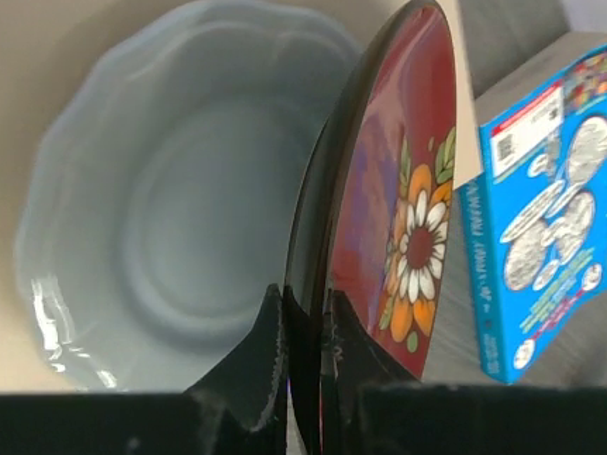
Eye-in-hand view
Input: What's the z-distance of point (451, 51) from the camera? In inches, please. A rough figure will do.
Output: 8 inches or so.
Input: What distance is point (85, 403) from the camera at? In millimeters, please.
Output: 34 millimeters from the camera.
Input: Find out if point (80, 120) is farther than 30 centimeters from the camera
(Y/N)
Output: N
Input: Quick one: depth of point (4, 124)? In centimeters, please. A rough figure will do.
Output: It's 15 centimeters away.
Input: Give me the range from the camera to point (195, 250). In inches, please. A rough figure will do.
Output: Looks like 8 inches.
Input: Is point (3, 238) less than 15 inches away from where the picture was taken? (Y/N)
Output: Y
